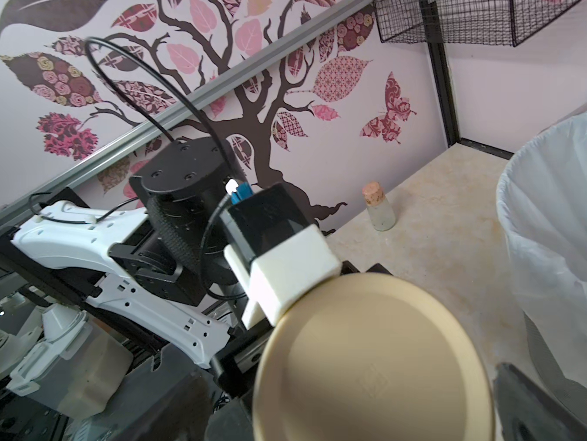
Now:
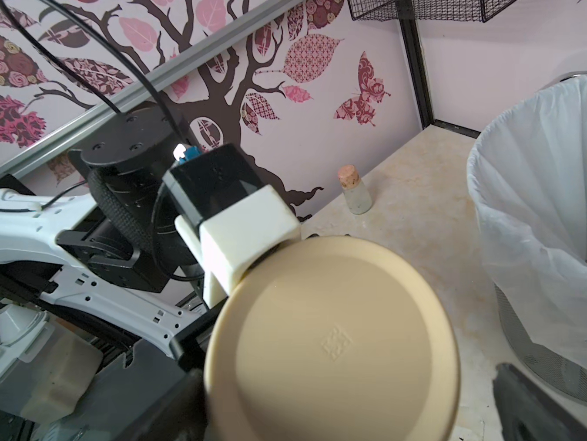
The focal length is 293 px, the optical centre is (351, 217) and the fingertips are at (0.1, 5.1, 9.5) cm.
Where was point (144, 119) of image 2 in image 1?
[196, 149]
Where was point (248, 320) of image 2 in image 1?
[292, 354]
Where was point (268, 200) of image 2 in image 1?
[313, 239]
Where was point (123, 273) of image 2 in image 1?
[165, 286]
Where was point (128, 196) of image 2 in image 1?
[180, 220]
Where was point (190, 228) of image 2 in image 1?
[240, 260]
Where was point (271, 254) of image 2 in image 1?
[313, 289]
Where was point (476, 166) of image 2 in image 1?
[506, 192]
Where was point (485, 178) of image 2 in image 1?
[515, 204]
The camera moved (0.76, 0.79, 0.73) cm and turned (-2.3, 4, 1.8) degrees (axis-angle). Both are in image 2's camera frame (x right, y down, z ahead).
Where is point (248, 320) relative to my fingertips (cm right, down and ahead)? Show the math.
In image 1: (292, 354)
Lens distortion: small
Corrected for the turn = (292, 354) rotated by (2.3, -4, -1.8) degrees = (276, 344)
Parallax in x = 276 - 248 = 28 px
Pixels from centre = 276 - 351 = -75 px
Depth = (focal length × move right - pixels from centre × move ahead) / parallax = (293 × 0.76 - (-75) × 0.73) / 28 = (222.68 - (-54.75)) / 28 = 277.43 / 28 = 9.9 cm
Right of the camera ≈ -3.5 cm
Down from the camera ≈ 3.3 cm
From the fingertips = (right, down, depth) - fingertips = (-3.5, 3.3, 9.9) - (0.1, 5.1, 9.5) = (-3.6, -1.8, 0.4) cm
Between the fingers? maybe
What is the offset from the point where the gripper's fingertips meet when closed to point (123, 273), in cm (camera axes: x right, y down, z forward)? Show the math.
In image 1: (165, 286)
Lens distortion: small
Corrected for the turn = (165, 286) rotated by (2.3, -4, -1.8) degrees = (139, 283)
Parallax in x = 139 - 123 = 16 px
Pixels from centre = 139 - 351 = -212 px
Depth = (focal length × move right - pixels from centre × move ahead) / parallax = (293 × 0.76 - (-212) × 0.73) / 16 = (222.68 - (-154.76)) / 16 = 377.44 / 16 = 23.6 cm
Right of the camera ≈ -18.4 cm
Down from the camera ≈ 4.2 cm
From the fingertips = (right, down, depth) - fingertips = (-18.4, 4.2, 23.6) - (0.1, 5.1, 9.5) = (-18.5, -0.9, 14.1) cm
Between the fingers? no
